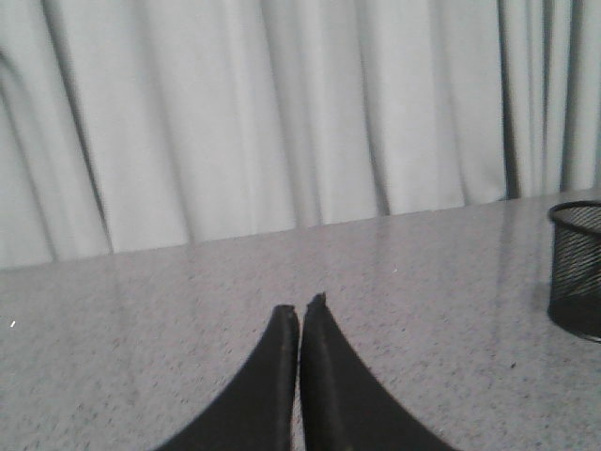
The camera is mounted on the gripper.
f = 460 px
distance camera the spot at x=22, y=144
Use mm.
about 554 mm
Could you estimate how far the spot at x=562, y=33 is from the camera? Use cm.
about 69.6 cm
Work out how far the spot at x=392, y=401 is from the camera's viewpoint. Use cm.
about 7.5 cm
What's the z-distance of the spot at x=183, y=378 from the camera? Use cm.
about 36.6 cm
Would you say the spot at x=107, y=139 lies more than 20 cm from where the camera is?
yes
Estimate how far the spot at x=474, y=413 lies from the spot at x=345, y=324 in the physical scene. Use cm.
about 14.1 cm
